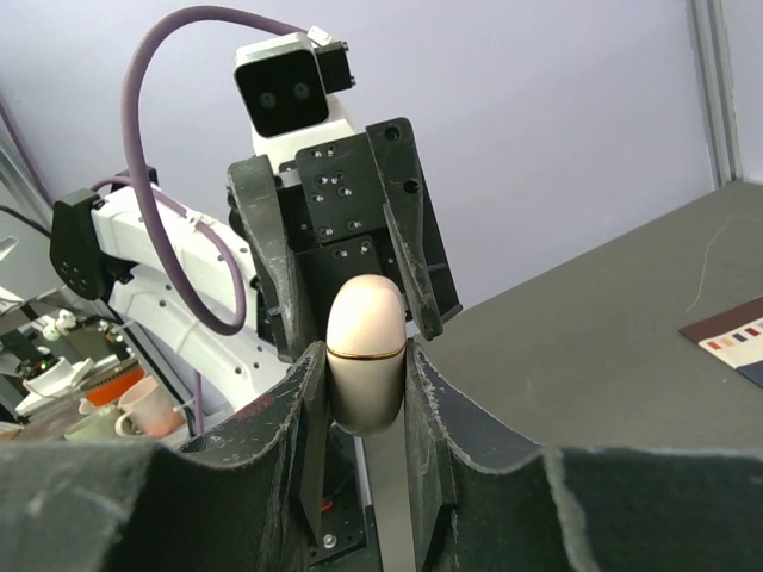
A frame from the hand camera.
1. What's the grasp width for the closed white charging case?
22 millimeters
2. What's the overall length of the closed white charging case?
47 millimeters
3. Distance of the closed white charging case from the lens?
125 millimeters
